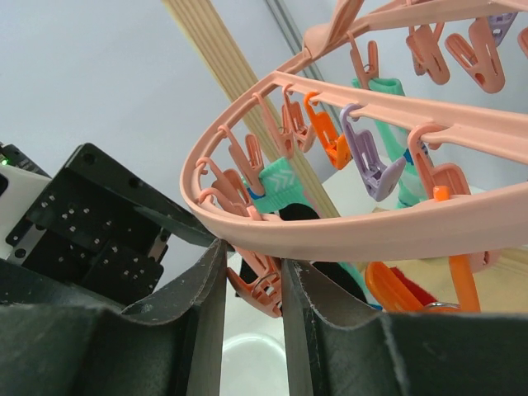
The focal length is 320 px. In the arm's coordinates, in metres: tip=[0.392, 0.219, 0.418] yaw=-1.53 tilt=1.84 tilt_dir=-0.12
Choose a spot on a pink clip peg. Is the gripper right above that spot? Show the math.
Pink clip peg: pixel (257, 289)
Where the gripper would land: (261, 251)
Gap right in the image ≈ -0.012 m
Gap up in the image ≈ -0.004 m
Image right, in the arm's axes = (cos(yaw), sin(yaw)) = (cos(-1.53), sin(-1.53)) = (0.041, -0.999)
Image up, in the arm's axes = (-sin(yaw), cos(yaw)) = (0.999, 0.041)
Move = gap right * image right + gap up * image up = -0.012 * (0.041, -0.999) + (-0.004) * (0.999, 0.041) = (-0.004, 0.012) m
Goal = tip + move = (0.392, 0.219) + (-0.004, 0.012) = (0.388, 0.231) m
Length of the move = sqrt((-0.004)^2 + 0.012^2) = 0.013 m
Lined up (within 0.02 m)? 0.013 < 0.02, so yes
